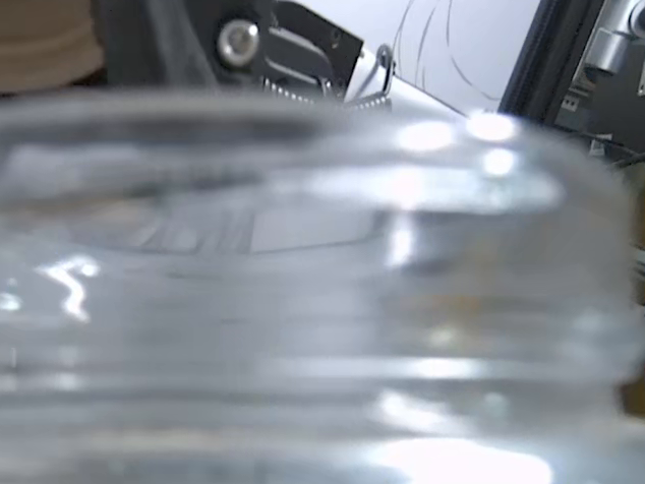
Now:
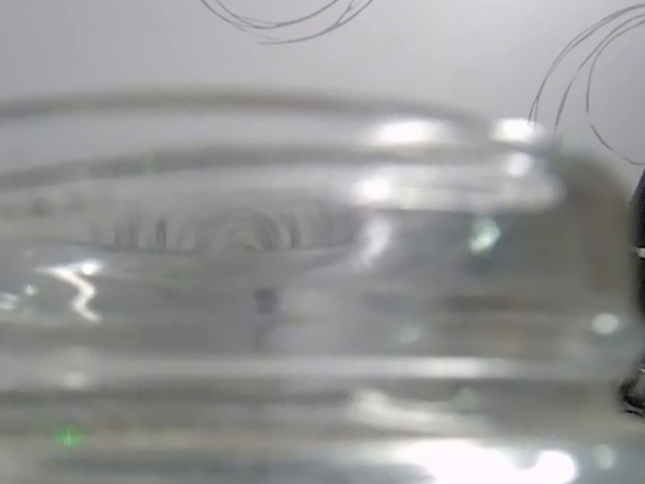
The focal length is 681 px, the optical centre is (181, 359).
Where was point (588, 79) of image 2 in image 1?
[448, 10]
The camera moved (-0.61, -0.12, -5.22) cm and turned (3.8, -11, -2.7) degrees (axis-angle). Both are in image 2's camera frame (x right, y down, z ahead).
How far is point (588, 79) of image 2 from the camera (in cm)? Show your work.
Same point in image 1: (448, 10)
Lens distortion: small, but non-square pixels can throw off triangulation
Depth by eye ≈ 63.0 cm
